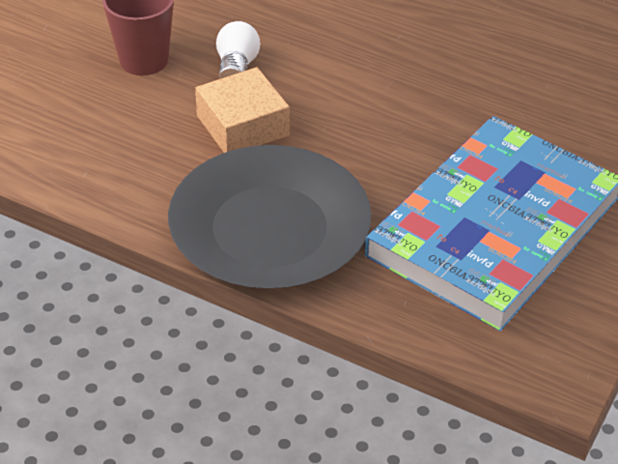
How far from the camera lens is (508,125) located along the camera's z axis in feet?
4.22

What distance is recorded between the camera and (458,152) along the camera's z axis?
4.131 feet

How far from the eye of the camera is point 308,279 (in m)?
1.15

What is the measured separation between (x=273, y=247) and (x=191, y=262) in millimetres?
78

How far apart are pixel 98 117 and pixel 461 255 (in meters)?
0.39

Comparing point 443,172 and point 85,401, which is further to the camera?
point 85,401

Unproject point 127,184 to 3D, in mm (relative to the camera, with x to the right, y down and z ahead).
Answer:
(-165, -44, 1260)

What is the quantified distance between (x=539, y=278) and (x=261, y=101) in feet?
1.02

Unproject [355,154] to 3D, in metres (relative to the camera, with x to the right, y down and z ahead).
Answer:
(0.044, -0.073, 1.292)

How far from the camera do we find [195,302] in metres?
2.14

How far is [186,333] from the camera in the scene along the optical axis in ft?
6.88

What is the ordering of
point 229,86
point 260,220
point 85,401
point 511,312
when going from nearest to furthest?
point 511,312 < point 260,220 < point 229,86 < point 85,401

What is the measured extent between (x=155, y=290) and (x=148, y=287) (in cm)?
1.4

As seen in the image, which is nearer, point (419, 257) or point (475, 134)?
point (419, 257)

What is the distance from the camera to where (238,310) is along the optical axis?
118.4 centimetres

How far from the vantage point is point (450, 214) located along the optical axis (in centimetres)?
120.3

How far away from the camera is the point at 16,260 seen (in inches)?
86.52
